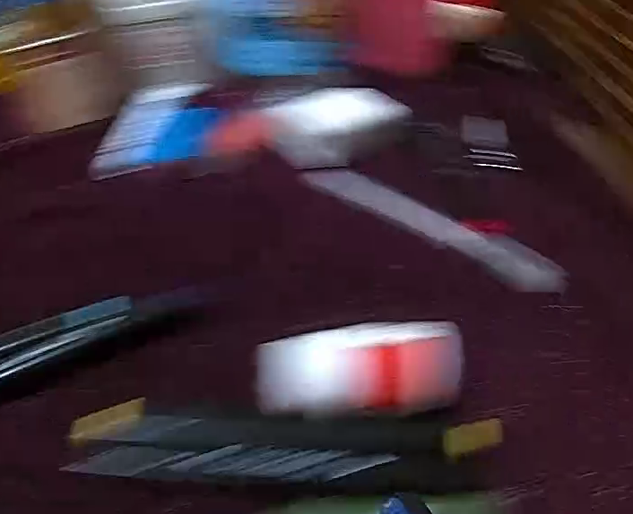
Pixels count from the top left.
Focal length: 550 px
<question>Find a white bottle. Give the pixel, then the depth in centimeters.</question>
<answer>column 354, row 366, 19 cm</answer>
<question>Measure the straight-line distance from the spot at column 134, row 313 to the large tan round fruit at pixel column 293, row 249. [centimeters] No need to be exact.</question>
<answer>There isn't a large tan round fruit in this view.</answer>
